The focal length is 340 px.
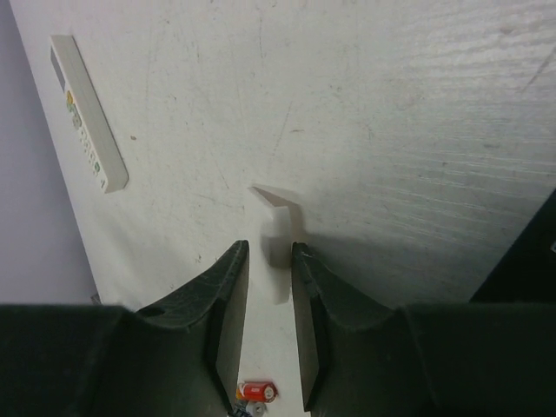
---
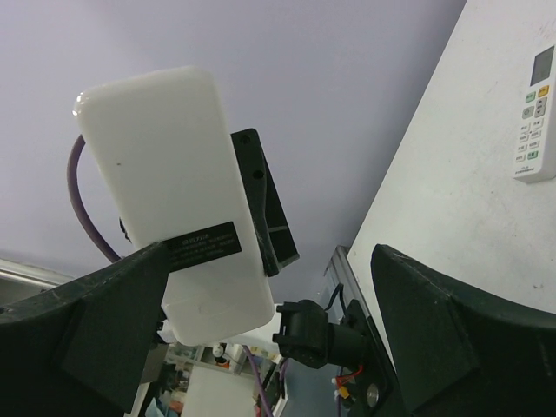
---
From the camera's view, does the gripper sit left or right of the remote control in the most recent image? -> Left
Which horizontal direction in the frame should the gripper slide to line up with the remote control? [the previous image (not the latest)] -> Left
